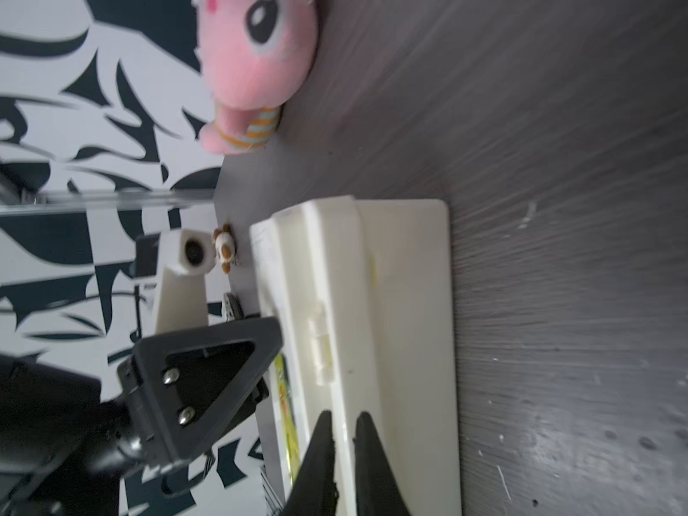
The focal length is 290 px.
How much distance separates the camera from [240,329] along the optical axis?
160mm

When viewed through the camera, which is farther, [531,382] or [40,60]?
[40,60]

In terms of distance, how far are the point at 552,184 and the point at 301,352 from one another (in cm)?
12.9

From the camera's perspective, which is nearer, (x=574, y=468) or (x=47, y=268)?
(x=574, y=468)

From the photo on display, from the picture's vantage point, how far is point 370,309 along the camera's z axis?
132mm

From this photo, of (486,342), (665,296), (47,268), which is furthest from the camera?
(47,268)

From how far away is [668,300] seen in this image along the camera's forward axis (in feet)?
0.302

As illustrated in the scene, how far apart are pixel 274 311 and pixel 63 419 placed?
5.61 inches

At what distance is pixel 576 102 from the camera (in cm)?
10.7

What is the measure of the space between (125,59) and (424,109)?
0.498 metres

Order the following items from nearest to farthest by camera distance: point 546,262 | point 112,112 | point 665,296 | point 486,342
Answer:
point 665,296 < point 546,262 < point 486,342 < point 112,112

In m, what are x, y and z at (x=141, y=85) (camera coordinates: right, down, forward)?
(-0.328, -0.261, 0.490)

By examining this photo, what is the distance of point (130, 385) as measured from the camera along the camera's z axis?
0.170 meters

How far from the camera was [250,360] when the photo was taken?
0.513 ft

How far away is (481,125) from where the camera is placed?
0.463ft

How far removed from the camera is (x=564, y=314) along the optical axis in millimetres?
121

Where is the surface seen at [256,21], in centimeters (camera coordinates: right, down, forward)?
(-5.8, -14.7, 19.7)

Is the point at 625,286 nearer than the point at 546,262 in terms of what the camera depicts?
Yes

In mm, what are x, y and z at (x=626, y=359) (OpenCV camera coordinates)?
(108, 36, 104)

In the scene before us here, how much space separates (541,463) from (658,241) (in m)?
0.112

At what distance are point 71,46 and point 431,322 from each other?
0.574 meters

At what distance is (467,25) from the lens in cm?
14.0

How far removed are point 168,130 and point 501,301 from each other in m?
0.676
